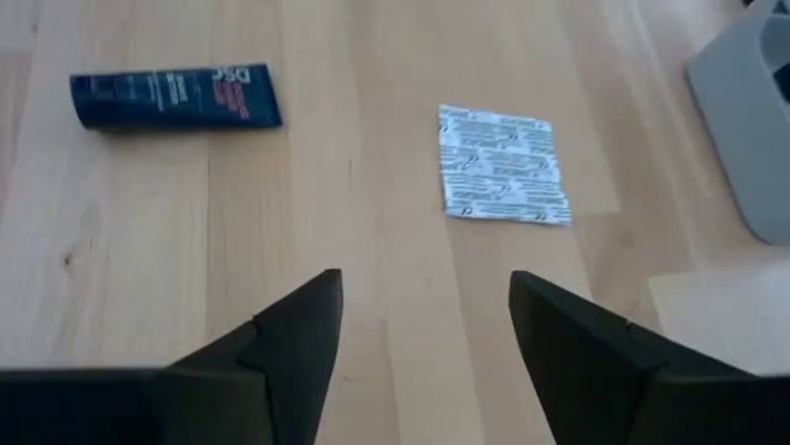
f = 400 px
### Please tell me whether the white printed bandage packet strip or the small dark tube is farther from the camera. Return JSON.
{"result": "white printed bandage packet strip"}

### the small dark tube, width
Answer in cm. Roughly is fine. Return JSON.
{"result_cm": 3}

